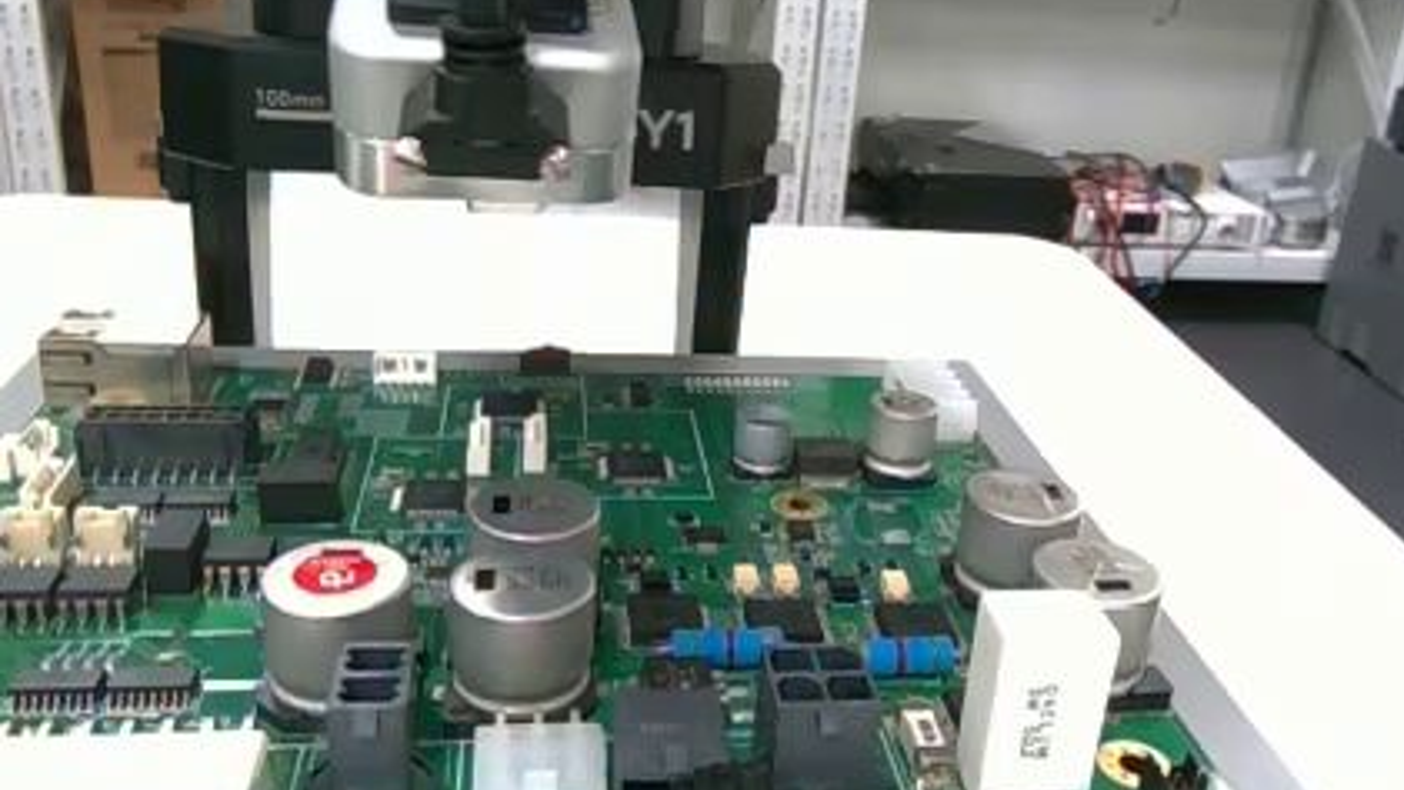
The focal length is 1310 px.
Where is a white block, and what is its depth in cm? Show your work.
Position in the image: (1042, 681)
Edge pixels: (969, 696), (1104, 716)
Apparent size = sqrt((1104 - 969)^2 + (716 - 696)^2) = 136 px
Real size: about 1.6 cm
Distance from the camera = focal length * real size / apparent size = 1310 * 1.6 / 136 = 15.4 cm
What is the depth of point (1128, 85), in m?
2.96
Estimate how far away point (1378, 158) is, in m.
2.71
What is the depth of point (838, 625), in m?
0.19
